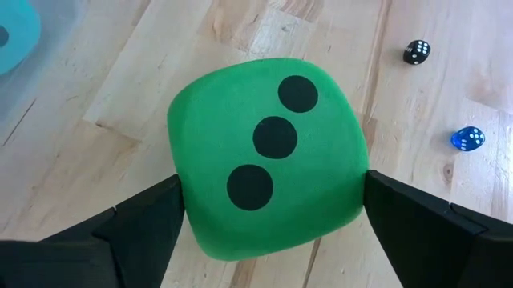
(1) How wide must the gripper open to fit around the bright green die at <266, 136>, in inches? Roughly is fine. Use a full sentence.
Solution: To fit around the bright green die at <266, 136>, the fingers should spread 3 in.
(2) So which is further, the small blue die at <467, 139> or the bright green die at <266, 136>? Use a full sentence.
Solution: Of the small blue die at <467, 139> and the bright green die at <266, 136>, the one with the larger depth is the small blue die.
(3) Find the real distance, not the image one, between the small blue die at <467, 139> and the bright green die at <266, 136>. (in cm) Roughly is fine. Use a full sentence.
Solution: A straight line from the small blue die at <467, 139> to the bright green die at <266, 136> would be 18 cm long.
